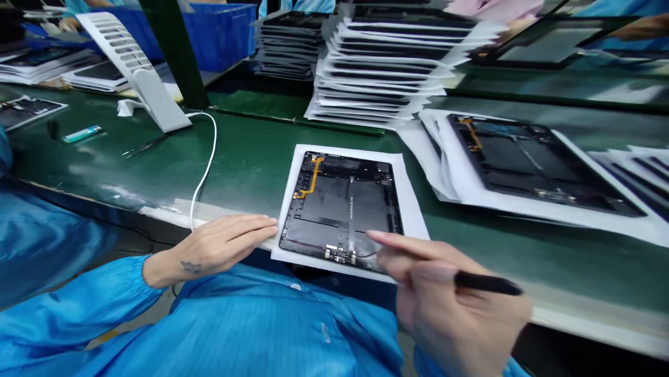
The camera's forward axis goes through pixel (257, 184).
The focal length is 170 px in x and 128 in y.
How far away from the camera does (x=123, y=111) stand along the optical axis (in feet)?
1.388

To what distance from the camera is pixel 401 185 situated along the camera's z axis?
0.271 m

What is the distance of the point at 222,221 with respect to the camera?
0.208 metres

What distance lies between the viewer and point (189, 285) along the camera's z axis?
1.128 feet

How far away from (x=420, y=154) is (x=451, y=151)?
0.037m

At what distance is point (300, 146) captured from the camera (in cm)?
33.7

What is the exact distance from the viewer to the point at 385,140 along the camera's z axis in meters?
0.364

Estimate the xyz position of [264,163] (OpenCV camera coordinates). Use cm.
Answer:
(1.4, -5.2, 31.6)

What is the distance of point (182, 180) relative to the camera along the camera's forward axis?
29.6cm

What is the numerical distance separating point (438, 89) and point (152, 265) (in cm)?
55.5

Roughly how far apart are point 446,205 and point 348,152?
0.595 feet

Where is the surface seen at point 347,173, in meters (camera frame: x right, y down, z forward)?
(0.161, -0.027, 0.293)

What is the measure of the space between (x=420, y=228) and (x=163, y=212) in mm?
373

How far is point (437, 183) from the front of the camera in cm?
25.6

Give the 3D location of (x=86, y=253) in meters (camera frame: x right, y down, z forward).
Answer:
(-0.571, 0.302, 0.551)

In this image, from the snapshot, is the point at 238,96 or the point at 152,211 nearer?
the point at 152,211

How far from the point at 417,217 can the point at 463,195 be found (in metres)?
0.063

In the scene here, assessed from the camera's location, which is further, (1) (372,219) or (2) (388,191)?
(2) (388,191)

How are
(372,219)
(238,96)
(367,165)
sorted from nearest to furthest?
(372,219) → (367,165) → (238,96)

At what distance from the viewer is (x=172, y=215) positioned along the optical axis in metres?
0.251

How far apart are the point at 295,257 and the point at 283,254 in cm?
1.6

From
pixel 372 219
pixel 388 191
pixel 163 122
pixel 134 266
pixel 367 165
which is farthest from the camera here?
pixel 163 122

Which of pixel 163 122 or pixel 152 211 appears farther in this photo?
pixel 163 122
